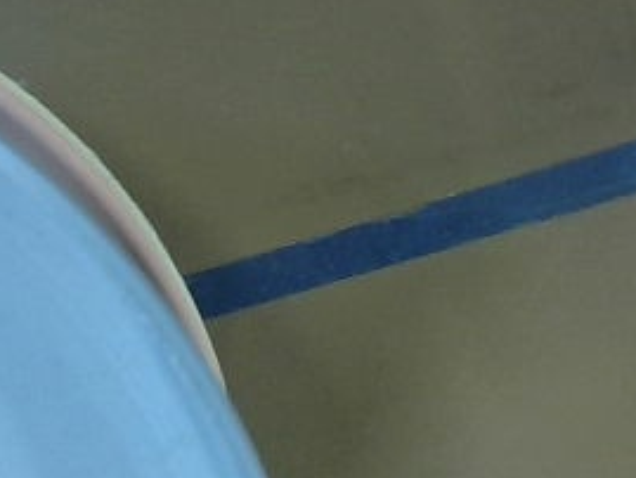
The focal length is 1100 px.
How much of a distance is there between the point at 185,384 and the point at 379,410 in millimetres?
61

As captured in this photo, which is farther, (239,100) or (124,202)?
(239,100)

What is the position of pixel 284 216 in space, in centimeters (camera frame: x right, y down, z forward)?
(-0.7, -0.4, 22.0)

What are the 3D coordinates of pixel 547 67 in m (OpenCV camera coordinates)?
(0.043, -0.032, 0.217)

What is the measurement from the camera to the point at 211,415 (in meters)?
0.17

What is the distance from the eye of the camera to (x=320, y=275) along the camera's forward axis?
222 mm

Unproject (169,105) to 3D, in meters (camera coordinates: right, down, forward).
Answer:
(-0.029, -0.026, 0.217)

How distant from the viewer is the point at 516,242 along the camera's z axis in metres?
0.22

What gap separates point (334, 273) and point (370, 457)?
0.130 feet

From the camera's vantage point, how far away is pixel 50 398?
19.8 centimetres

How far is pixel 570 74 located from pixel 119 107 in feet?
0.28

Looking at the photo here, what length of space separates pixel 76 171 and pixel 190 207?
3.4 cm

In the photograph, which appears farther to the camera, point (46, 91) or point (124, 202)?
point (46, 91)

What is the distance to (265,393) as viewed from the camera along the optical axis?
0.739 ft

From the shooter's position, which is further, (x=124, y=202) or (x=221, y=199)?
(x=221, y=199)

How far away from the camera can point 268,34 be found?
21.5 centimetres

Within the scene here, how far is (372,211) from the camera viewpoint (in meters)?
0.22

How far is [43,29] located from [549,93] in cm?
9.8

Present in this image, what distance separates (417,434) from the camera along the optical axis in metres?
0.23

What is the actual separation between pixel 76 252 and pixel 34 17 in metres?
0.05

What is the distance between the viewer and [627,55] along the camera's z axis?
0.22 meters
